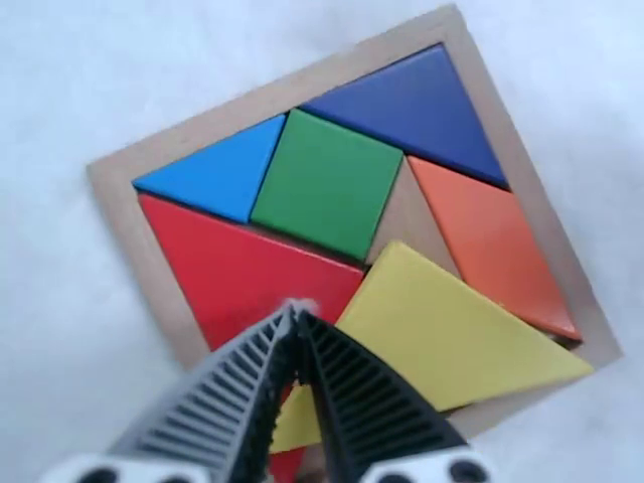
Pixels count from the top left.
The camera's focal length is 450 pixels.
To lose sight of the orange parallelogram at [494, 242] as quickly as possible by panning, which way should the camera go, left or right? left
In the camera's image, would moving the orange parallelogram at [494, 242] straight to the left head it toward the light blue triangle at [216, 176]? yes
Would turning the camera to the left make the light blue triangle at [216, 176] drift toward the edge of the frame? no
